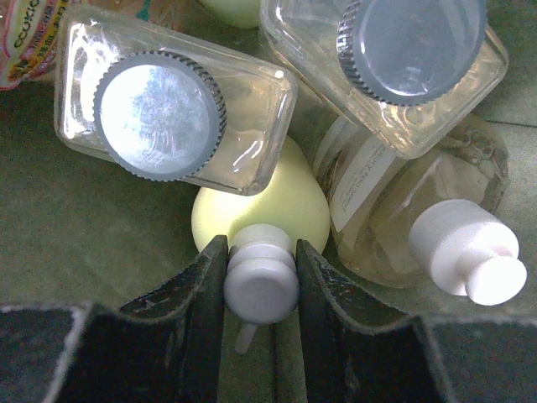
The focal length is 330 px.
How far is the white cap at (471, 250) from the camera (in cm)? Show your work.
True size ≈ 2.9 cm
Endpoints: (440, 288), (497, 219)
Apparent size = √((497 - 440)² + (288 - 219)²) = 89 px
Depth = focal length × true size / apparent size = 330 × 2.9 / 89 = 10.8 cm
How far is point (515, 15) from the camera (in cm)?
12.8
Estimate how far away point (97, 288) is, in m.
0.130
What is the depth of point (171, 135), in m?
0.089
